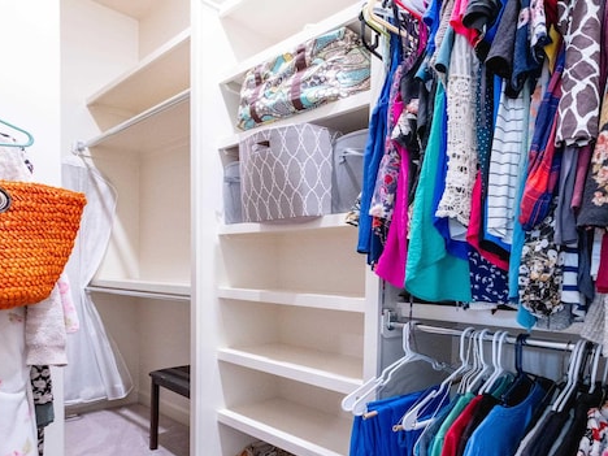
The gray patterned bin located at (286,173) measures 0.39 metres across.
Looking at the navy blue garment located at (374,155) and the gray patterned bin located at (286,173), the one further back is the gray patterned bin.
